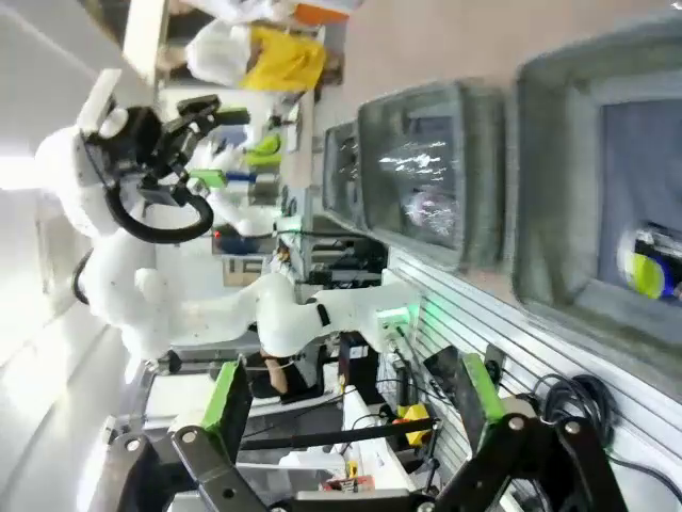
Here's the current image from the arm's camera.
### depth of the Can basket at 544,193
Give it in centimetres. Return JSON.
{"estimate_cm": 32.5}

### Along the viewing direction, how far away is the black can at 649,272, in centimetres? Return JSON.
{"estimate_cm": 21.0}

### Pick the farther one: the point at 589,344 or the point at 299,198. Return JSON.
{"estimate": "point at 299,198"}

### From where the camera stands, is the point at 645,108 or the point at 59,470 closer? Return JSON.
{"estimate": "point at 645,108"}

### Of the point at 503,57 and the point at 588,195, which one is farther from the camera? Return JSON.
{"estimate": "point at 503,57"}

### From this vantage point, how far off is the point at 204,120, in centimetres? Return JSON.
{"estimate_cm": 42.5}

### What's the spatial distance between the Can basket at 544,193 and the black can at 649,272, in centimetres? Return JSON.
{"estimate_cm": 13.8}

